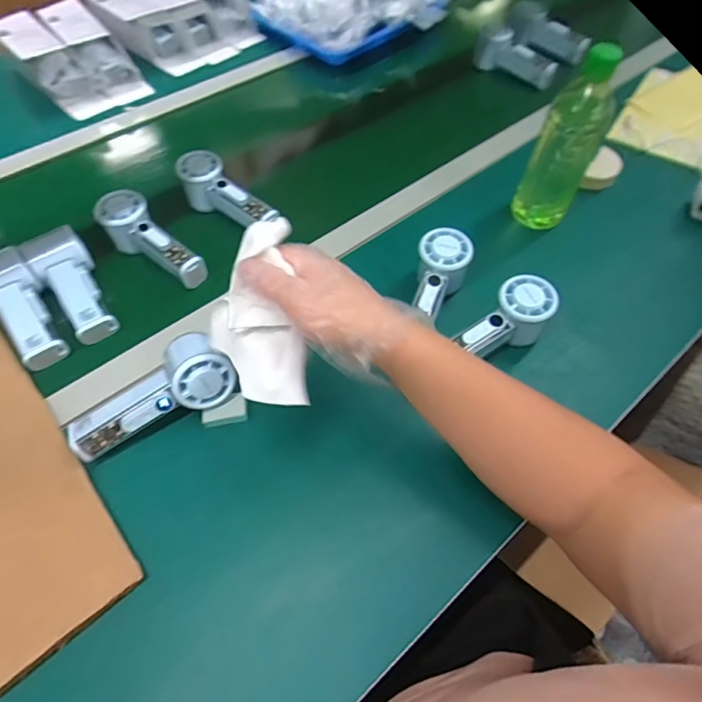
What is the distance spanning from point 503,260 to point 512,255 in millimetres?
20

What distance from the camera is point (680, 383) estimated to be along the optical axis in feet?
2.55

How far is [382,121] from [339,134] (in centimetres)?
10.6

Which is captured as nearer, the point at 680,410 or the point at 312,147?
the point at 680,410

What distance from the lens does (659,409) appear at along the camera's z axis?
86.1 cm

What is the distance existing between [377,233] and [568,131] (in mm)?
544

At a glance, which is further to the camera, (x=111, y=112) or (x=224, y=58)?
(x=224, y=58)

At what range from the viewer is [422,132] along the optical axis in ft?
3.20

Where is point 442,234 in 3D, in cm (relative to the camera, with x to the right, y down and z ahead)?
(10.1, -13.0, 52.0)

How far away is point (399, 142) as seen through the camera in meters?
1.02

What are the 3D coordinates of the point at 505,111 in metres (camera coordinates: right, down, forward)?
(0.310, -0.480, 0.937)

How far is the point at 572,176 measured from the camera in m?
0.55

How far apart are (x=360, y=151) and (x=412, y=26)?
266 millimetres

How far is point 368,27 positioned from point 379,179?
1.027 feet

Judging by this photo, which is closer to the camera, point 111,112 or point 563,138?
point 563,138

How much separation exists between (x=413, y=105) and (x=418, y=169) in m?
0.13

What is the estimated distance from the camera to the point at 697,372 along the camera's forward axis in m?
0.74

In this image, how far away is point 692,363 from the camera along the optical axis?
2.412ft

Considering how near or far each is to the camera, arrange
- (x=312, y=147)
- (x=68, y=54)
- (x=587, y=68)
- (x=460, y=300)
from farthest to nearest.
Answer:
1. (x=312, y=147)
2. (x=460, y=300)
3. (x=68, y=54)
4. (x=587, y=68)

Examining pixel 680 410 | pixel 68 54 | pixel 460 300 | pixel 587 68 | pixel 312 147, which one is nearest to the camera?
pixel 587 68

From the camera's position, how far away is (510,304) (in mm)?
472

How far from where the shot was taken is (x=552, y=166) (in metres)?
0.53

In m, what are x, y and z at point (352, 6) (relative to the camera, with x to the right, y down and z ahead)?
(0.003, -0.613, 0.831)
